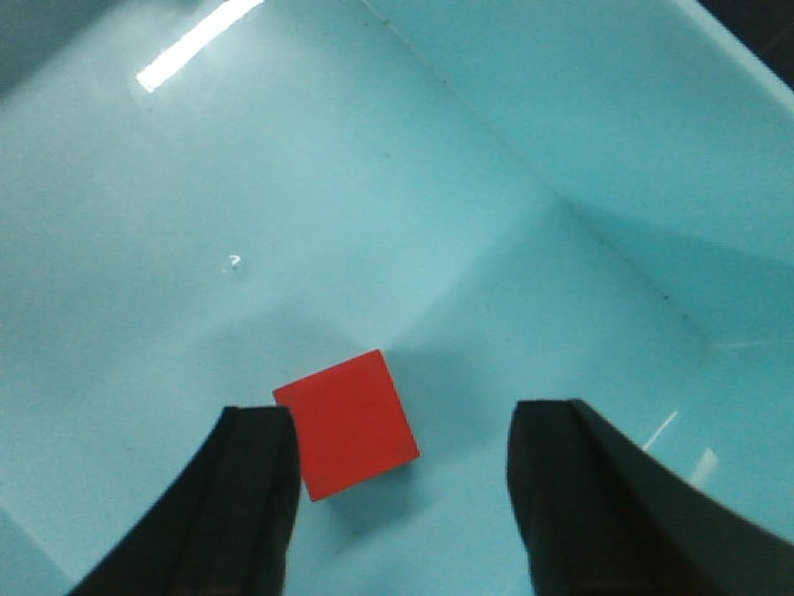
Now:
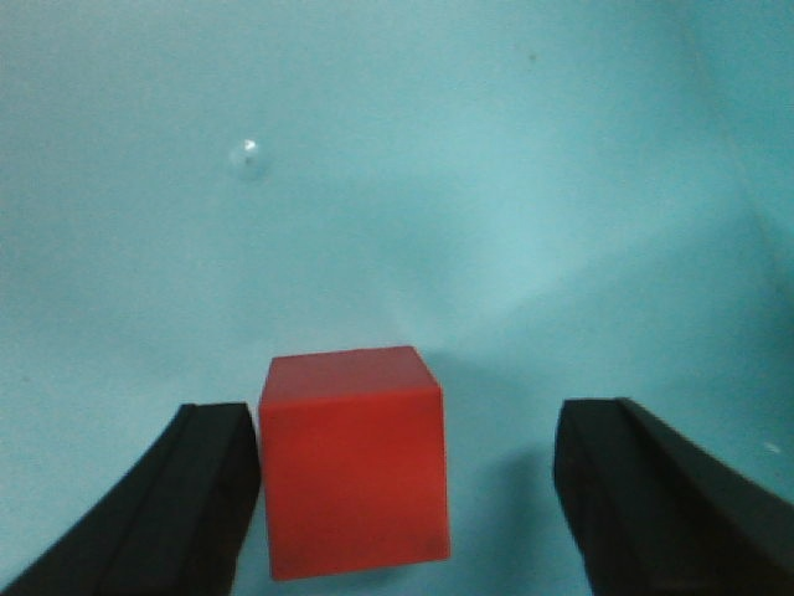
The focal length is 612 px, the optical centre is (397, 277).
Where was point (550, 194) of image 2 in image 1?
[429, 230]
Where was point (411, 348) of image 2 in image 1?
[371, 352]
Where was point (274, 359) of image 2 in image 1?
[282, 387]
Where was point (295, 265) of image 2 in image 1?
[281, 321]
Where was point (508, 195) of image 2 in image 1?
[403, 239]
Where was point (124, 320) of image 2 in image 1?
[182, 388]
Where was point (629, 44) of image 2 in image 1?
[445, 129]
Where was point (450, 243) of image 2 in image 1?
[376, 279]
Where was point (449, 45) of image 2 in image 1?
[337, 164]
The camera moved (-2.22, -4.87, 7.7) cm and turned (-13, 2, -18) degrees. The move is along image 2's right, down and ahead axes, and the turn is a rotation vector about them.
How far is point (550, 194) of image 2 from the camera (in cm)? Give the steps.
Match in image 1: (429, 230)
Lens distortion: small
Corrected for the turn = (429, 230) rotated by (13, -2, 18) degrees = (445, 97)
Shift in x = 445 - 550 = -105 px
Pixels from centre = 445 - 397 = 48 px
Depth = (focal length * move right - pixels from centre * move ahead) / shift = (612 * (-2.22) - 48 * 7.7) / (-105) = (-1358.64 - 369.6) / (-105) = -1728.24 / (-105) = 16.5 cm
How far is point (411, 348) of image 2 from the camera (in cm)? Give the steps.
Match in image 1: (371, 352)
Lens distortion: small
Corrected for the turn = (371, 352) rotated by (13, -2, 18) degrees = (350, 200)
Shift in y = 200 - 348 = -148 px
Pixels from centre = 200 - 277 = -77 px
Depth = (focal length * move down - pixels from centre * move ahead) / shift = (612 * (-4.87) - (-77) * 7.7) / (-148) = (-2980.44 - (-592.9)) / (-148) = -2387.54 / (-148) = 16.1 cm
